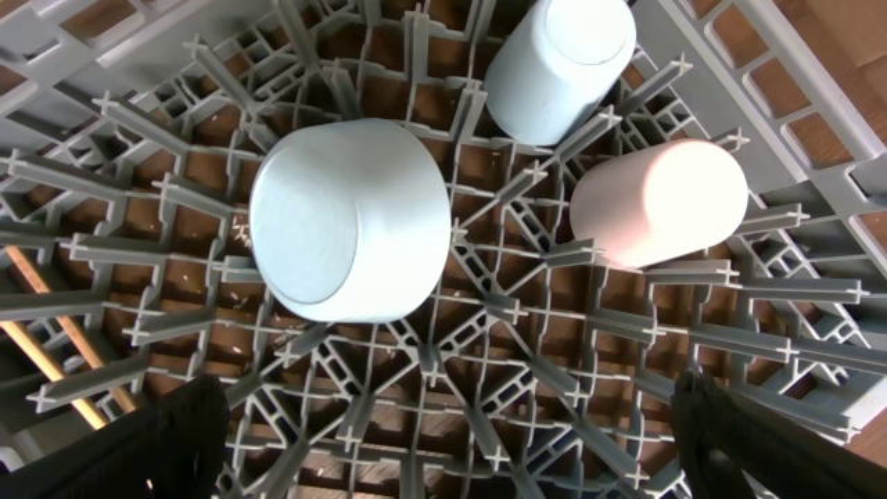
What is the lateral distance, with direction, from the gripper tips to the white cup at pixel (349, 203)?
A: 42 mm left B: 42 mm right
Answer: A
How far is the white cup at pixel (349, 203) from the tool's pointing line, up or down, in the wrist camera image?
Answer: 4 mm up.
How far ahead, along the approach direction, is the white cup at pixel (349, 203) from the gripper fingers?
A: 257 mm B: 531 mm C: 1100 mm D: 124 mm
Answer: D
